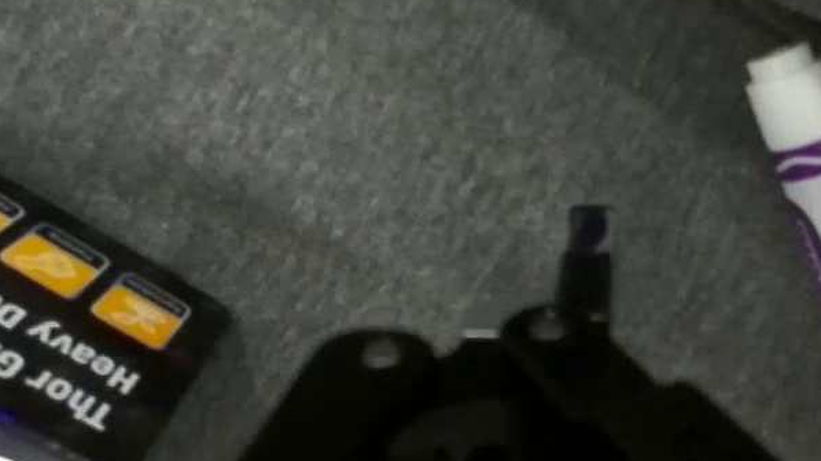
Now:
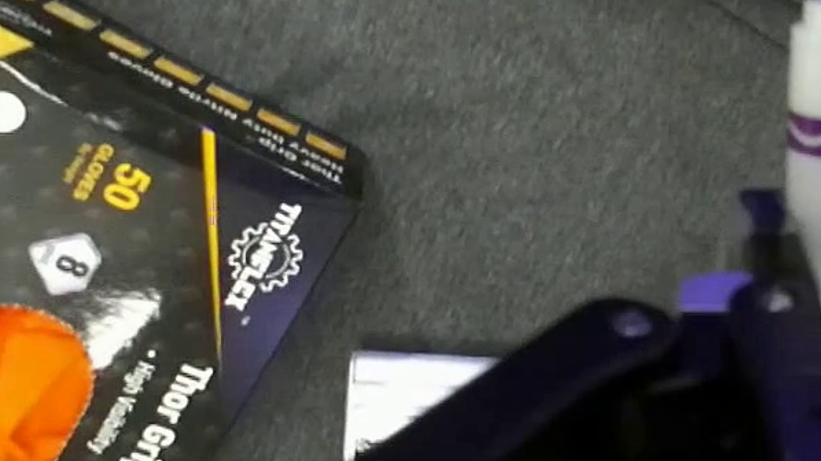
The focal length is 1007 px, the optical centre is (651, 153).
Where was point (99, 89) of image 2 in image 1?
out of view
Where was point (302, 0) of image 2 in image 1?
[137, 37]
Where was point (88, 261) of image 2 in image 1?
out of view
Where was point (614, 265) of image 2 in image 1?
out of view
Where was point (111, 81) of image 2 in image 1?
out of view
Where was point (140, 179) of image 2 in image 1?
out of view
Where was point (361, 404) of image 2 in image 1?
out of view
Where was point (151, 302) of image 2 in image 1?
out of view
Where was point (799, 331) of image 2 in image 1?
on the gripper
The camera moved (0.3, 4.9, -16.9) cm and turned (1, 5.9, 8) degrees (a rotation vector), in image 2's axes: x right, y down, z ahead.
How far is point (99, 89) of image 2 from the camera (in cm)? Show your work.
Same point in image 1: out of view, so can't triangulate
Depth ≈ 28.4 cm
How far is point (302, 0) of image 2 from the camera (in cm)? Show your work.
Same point in image 1: (137, 37)
Lens distortion: small
With the camera's turn undone = (137, 37) rotated by (-1, -5.9, -8) degrees = (-11, 133)
Disparity in x = -11 - 302 = -313 px
Pixels from centre = -11 - 651 = -662 px
Depth = (focal length × move right - pixels from centre × move ahead) / disparity = (1007 × 0.3 - (-662) × (-16.9)) / (-313) = (302.1 - 11187.8) / (-313) = -10885.7 / (-313) = 34.8 cm
